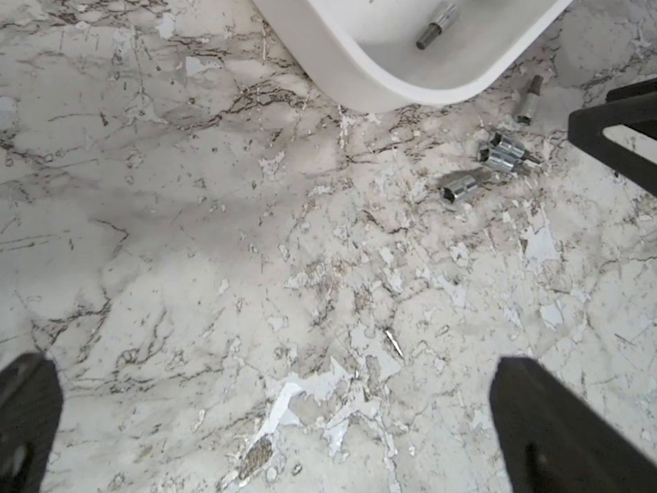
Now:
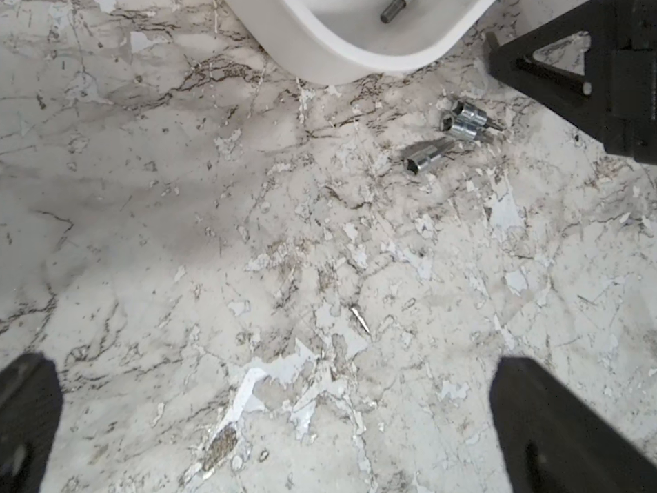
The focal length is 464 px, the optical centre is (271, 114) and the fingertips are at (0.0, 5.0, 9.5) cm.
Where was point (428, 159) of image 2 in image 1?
[465, 189]
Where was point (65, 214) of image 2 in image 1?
[121, 224]
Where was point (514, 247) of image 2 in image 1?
[550, 280]
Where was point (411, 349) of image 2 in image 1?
[443, 376]
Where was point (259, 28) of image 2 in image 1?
[304, 56]
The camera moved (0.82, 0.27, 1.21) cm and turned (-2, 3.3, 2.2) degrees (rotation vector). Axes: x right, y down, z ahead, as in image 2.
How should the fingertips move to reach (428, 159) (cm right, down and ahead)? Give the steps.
In image 1: (465, 189)
Lens distortion: small
Without the rotation = (465, 189) rotated by (2, -3.3, -2.2) degrees = (436, 164)
Disparity in x = 436 − 428 = 8 px, too small to triangulate
Depth ≈ 24.6 cm
Right of the camera ≈ 8.3 cm
Down from the camera ≈ 2.2 cm
From the fingertips = (right, down, depth) − fingertips = (8.3, 2.2, 24.6) − (0.0, 5.0, 9.5) = (8.3, -2.8, 15.1) cm
Between the fingers? no
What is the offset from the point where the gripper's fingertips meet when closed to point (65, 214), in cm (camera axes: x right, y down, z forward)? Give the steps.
In image 1: (121, 224)
Lens distortion: small
Without the rotation = (121, 224) rotated by (2, -3.3, -2.2) degrees = (96, 215)
Disparity in x = 96 − 65 = 31 px
Pixels from centre = 96 − 271 = -175 px
Depth = (focal length × move right − pixels from centre × move ahead) / disparity = (464 × 0.82 − (-175) × 1.21) / 31 = (380.48 − (-211.75)) / 31 = 592.23 / 31 = 19.1 cm
Right of the camera ≈ -8.5 cm
Down from the camera ≈ 3.8 cm
From the fingertips = (right, down, depth) − fingertips = (-8.5, 3.8, 19.1) − (0.0, 5.0, 9.5) = (-8.5, -1.2, 9.6) cm
Between the fingers? no
